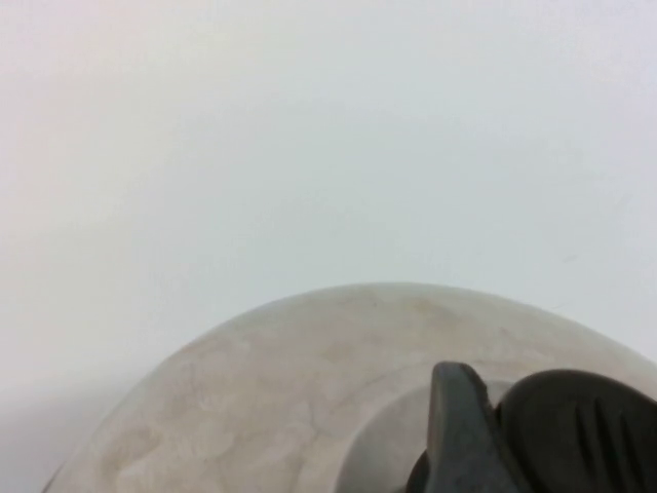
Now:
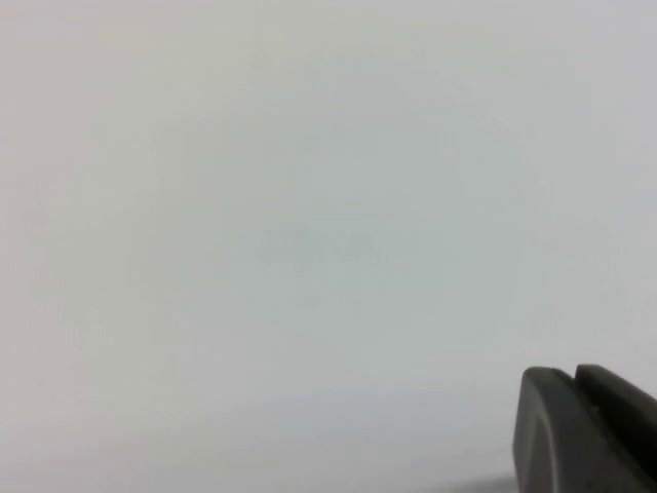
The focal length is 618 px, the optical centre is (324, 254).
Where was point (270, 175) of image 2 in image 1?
out of view
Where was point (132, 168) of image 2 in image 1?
out of view
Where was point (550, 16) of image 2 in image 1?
out of view
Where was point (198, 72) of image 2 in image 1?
out of view
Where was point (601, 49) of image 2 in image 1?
out of view
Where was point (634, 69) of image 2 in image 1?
out of view
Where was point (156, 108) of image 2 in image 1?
out of view
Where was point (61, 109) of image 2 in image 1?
out of view
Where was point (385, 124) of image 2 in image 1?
out of view
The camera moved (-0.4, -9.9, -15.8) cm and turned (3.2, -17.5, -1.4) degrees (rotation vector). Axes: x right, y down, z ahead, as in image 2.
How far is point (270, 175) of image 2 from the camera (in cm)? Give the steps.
In image 1: out of view, so can't triangulate
Depth by eye ~ 41.3 cm
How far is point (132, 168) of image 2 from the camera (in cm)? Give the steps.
In image 1: out of view, so can't triangulate
Depth by eye ~ 40.8 cm
